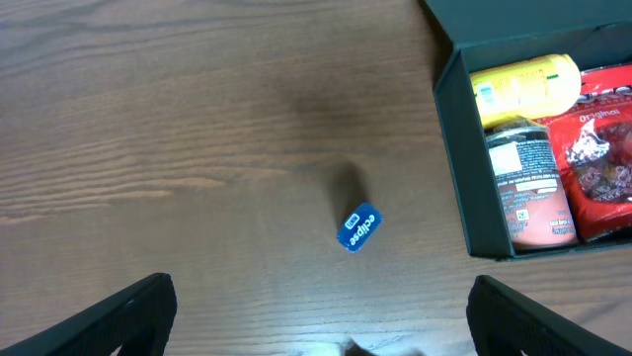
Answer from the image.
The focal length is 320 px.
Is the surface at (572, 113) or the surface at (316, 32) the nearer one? surface at (572, 113)
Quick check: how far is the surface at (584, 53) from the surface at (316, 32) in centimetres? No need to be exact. 27
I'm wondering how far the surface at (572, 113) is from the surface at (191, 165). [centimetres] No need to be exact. 39
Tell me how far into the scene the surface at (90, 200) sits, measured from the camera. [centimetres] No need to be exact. 37
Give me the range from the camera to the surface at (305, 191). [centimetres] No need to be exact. 34
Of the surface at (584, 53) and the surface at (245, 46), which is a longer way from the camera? surface at (245, 46)
